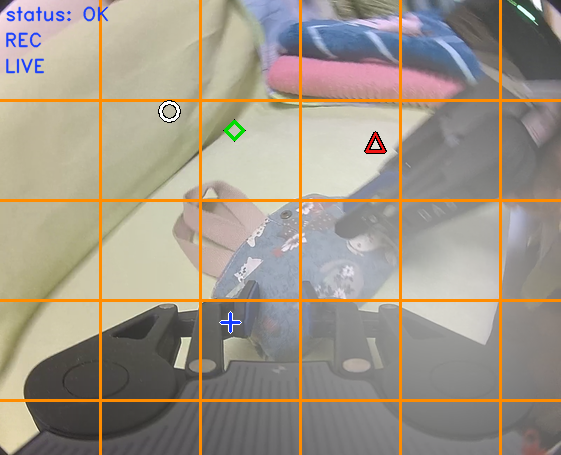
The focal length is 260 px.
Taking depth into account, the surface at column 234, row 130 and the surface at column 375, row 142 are 0.338 meters apart.
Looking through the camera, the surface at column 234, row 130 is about 0.580 meters away.
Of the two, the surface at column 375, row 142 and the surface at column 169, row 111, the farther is the surface at column 169, row 111.
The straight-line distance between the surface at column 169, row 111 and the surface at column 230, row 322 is 0.483 meters.
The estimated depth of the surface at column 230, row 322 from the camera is 0.101 meters.
